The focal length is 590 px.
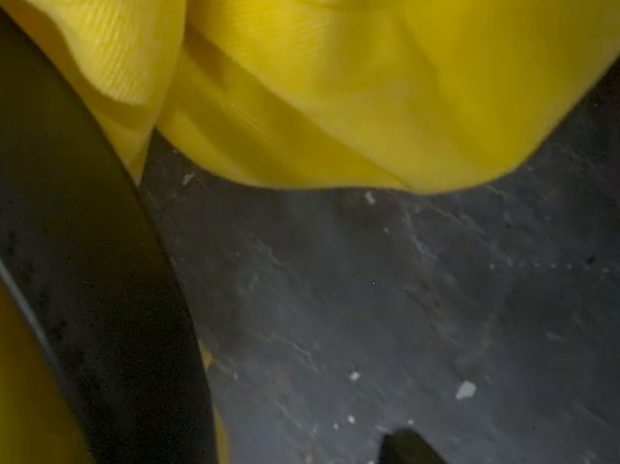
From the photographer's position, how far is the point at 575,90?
0.415 ft

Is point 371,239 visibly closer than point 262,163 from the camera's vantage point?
No

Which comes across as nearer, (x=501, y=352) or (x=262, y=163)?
(x=262, y=163)

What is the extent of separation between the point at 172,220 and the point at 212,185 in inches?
0.57

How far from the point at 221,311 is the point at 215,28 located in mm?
84

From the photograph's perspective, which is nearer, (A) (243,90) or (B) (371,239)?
(A) (243,90)

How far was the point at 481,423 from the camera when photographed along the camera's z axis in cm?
19.8

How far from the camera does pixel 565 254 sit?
0.193m

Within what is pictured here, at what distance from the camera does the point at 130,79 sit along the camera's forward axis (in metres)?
0.101

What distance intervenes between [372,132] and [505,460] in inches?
4.61

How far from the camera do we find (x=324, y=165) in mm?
143

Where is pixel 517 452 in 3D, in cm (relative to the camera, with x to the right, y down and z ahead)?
(5.6, 5.6, 20.2)

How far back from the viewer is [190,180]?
16.2 cm

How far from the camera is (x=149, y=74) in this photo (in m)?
0.102

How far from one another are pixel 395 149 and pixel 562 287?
8.9 centimetres

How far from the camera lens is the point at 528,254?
0.190 m

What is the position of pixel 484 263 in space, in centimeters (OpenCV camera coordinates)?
(4.6, 0.6, 18.8)

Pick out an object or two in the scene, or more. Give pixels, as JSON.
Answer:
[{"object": "black belt", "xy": [56, 228]}]
